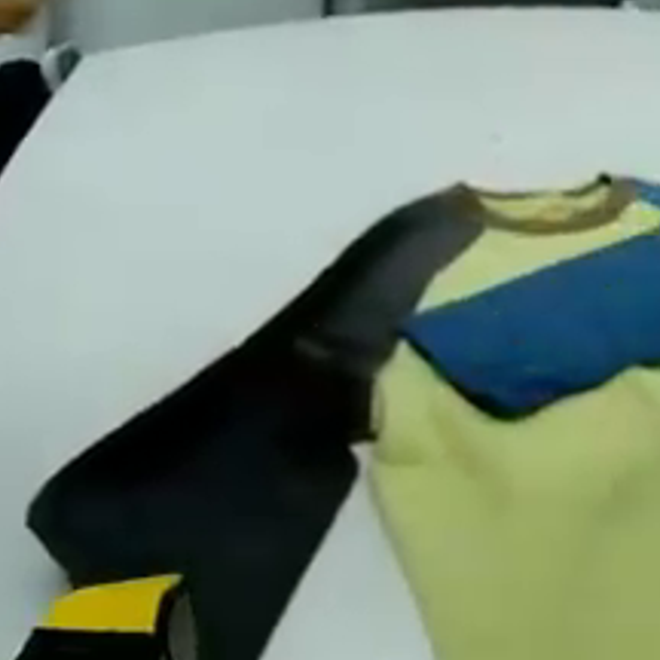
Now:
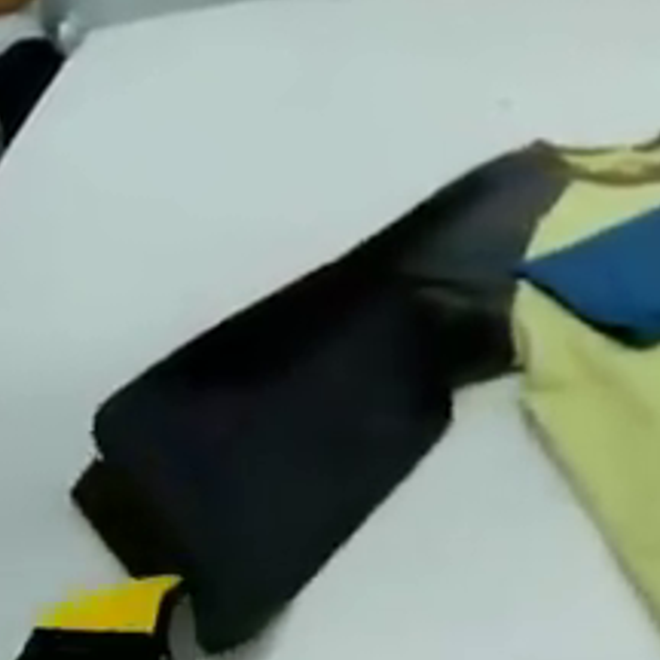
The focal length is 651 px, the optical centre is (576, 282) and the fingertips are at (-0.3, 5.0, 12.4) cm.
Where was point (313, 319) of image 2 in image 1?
[257, 370]
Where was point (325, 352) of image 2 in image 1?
[259, 406]
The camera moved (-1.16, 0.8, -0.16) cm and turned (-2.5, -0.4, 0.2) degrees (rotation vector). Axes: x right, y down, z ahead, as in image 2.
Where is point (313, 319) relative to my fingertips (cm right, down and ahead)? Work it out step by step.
Match in image 1: (257, 370)
Lens distortion: too large to triangulate
Estimated depth: about 28.2 cm
Right of the camera: about -12.1 cm
Down from the camera: about 1.7 cm
Offset = (right, down, depth) - fingertips = (-12.1, 1.7, 28.2) - (-0.3, 5.0, 12.4) = (-11.8, -3.3, 15.8) cm
Between the fingers? no
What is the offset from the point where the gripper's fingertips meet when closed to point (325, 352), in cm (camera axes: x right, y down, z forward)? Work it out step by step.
Match in image 1: (259, 406)
Lens distortion: too large to triangulate
Estimated depth: about 27.2 cm
Right of the camera: about -11.1 cm
Down from the camera: about 3.1 cm
Offset = (right, down, depth) - fingertips = (-11.1, 3.1, 27.2) - (-0.3, 5.0, 12.4) = (-10.8, -1.9, 14.8) cm
Between the fingers? no
